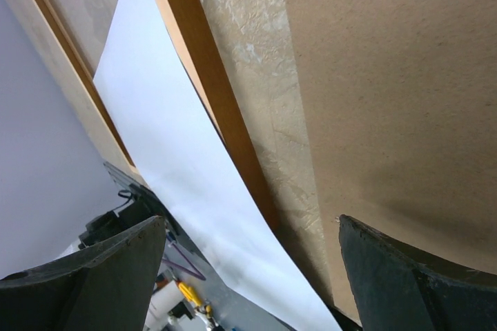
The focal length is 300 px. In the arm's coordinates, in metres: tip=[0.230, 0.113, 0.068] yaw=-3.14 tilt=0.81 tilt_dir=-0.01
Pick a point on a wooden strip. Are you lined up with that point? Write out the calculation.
Wooden strip: pixel (183, 13)
Spot straight below the gripper: (320, 167)
Error right in the picture: about -0.102 m
Error up in the picture: about 0.063 m
Picture right, in the arm's axes = (cos(yaw), sin(yaw)) = (cos(-3.14), sin(-3.14)) = (-1.000, -0.002)
Picture up, in the arm's axes = (-sin(yaw), cos(yaw)) = (0.002, -1.000)
Move = error right * picture right + error up * picture up = -0.102 * (-1.000, -0.002) + 0.063 * (0.002, -1.000) = (0.102, -0.063) m
Target = tip + move = (0.230, 0.113) + (0.102, -0.063) = (0.332, 0.050) m
Distance to move = sqrt(0.102^2 + (-0.063)^2) = 0.120 m
Lined up (within 0.02 m)? 0.120 >= 0.02, so no
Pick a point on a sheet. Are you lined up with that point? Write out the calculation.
Sheet: pixel (136, 60)
Spot straight below the gripper: (320, 167)
Error right in the picture: about -0.212 m
Error up in the picture: about -0.007 m, ignoring height (the point only appears above the landing spot because of the viewpoint)
Picture right, in the arm's axes = (cos(yaw), sin(yaw)) = (cos(-3.14), sin(-3.14)) = (-1.000, -0.002)
Picture up, in the arm's axes = (-sin(yaw), cos(yaw)) = (0.002, -1.000)
Move = error right * picture right + error up * picture up = -0.212 * (-1.000, -0.002) + (-0.007) * (0.002, -1.000) = (0.212, 0.007) m
Target = tip + move = (0.230, 0.113) + (0.212, 0.007) = (0.442, 0.120) m
Distance to move = sqrt(0.212^2 + 0.007^2) = 0.212 m
Lined up (within 0.02 m)? 0.212 >= 0.02, so no
